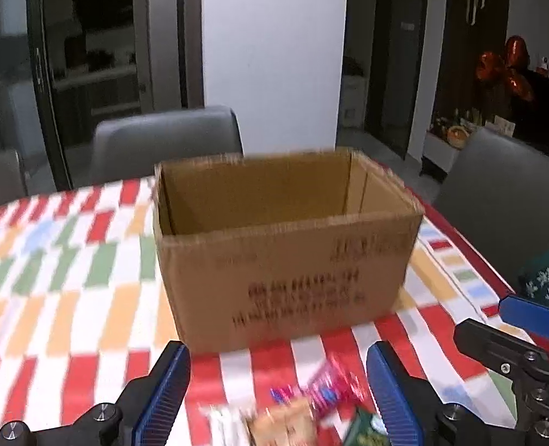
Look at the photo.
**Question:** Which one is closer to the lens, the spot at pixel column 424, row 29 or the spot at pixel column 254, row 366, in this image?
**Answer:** The spot at pixel column 254, row 366 is closest.

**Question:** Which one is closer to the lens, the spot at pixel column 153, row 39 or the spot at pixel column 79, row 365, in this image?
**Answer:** The spot at pixel column 79, row 365 is closest.

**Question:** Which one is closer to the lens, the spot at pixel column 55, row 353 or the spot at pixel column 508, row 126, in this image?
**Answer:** The spot at pixel column 55, row 353 is closest.

